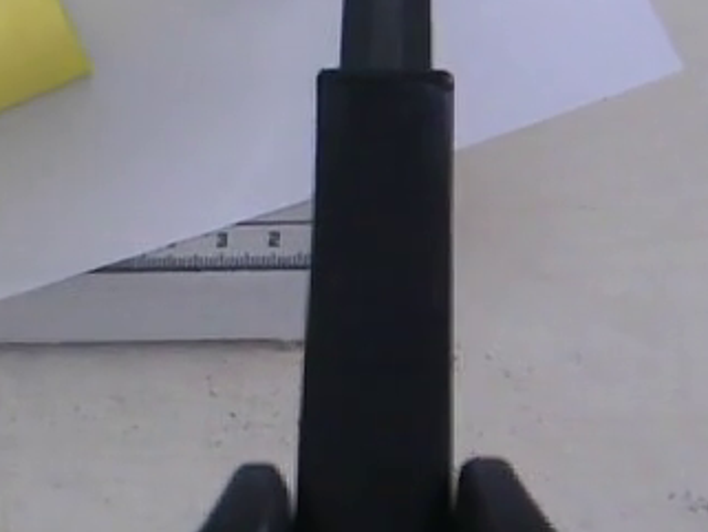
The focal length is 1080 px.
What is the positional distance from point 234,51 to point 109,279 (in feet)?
0.18

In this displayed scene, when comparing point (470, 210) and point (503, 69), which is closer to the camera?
point (503, 69)

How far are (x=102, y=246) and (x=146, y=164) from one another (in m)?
0.02

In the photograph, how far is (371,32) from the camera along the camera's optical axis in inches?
5.07

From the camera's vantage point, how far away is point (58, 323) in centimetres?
22.8

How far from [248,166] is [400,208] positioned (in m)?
0.10

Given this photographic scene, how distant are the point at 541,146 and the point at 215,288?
0.295ft

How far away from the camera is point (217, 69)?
0.735 ft

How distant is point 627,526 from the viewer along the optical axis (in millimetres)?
219

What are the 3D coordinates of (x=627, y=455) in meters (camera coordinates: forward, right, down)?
(0.224, 0.057, 0.039)

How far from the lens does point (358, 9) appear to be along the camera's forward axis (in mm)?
131

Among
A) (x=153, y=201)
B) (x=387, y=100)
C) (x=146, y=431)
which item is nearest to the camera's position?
(x=387, y=100)

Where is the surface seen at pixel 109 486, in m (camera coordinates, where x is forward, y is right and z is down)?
(0.230, -0.051, 0.046)

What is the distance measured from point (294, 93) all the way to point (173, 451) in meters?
0.08

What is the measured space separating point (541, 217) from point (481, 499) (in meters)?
0.15

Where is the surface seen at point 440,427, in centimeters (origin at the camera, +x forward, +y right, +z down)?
(10.7, 0.8, 1.6)

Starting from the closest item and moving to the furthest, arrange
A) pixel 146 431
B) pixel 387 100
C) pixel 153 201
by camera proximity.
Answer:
pixel 387 100, pixel 153 201, pixel 146 431

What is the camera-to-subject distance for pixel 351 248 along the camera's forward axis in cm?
11.4

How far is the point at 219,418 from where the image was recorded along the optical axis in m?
0.23

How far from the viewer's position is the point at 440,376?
0.11 m

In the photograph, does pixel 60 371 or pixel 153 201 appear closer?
pixel 153 201

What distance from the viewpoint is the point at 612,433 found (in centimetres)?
22.6

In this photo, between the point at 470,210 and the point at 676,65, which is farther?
the point at 470,210
